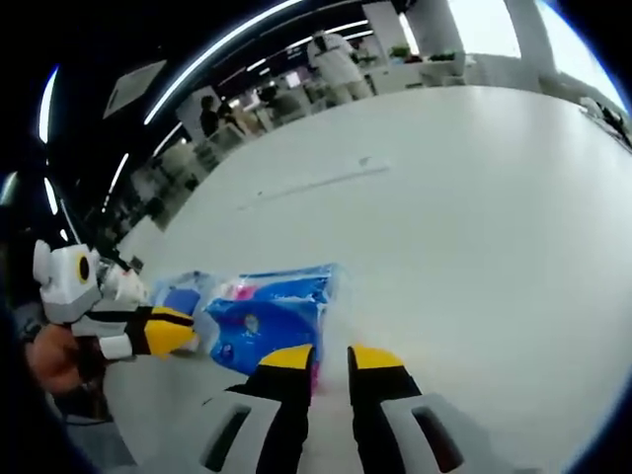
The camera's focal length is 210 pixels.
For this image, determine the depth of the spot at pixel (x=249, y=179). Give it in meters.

0.476 meters, roughly.

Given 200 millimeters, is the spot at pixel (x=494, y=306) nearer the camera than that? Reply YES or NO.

YES

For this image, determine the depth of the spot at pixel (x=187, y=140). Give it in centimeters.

I'd estimate 308.5 centimeters.

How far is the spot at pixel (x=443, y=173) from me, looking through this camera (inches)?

8.8 inches or so.

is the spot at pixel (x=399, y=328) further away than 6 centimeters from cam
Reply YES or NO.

YES

